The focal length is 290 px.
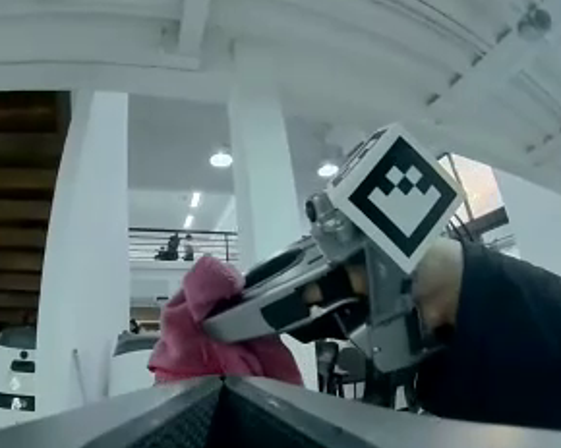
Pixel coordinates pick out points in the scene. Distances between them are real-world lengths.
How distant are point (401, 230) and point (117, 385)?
159.8 centimetres

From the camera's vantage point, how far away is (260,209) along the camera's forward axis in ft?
4.080

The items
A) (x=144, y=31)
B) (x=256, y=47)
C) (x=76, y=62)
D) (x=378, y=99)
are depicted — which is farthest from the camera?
(x=378, y=99)

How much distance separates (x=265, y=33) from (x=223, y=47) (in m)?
0.265

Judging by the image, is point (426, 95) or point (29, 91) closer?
point (29, 91)

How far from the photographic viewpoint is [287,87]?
1658mm

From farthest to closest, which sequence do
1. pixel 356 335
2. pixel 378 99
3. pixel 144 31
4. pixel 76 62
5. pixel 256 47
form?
1. pixel 378 99
2. pixel 256 47
3. pixel 144 31
4. pixel 76 62
5. pixel 356 335

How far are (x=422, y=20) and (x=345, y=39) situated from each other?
50.2 centimetres

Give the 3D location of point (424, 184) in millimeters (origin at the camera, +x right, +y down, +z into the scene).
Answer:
(86, -23, 172)

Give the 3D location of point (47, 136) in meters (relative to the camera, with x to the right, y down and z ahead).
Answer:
(-1.561, -0.634, 1.561)

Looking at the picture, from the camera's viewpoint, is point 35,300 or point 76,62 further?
point 35,300

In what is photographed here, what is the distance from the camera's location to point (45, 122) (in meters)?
1.500

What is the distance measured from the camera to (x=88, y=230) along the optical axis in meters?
1.420

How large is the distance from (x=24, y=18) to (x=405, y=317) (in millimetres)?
2045

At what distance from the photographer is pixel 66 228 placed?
42.50 inches

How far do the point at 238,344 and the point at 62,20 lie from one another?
1909 millimetres

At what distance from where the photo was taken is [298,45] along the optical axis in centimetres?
169.1

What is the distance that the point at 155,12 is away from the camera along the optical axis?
129.3 cm

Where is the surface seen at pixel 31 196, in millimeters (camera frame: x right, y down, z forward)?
(-1919, -241, 1768)

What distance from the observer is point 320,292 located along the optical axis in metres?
0.188

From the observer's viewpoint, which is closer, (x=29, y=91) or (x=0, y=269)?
(x=29, y=91)

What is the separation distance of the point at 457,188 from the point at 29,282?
3173 mm

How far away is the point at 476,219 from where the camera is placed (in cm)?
565.8
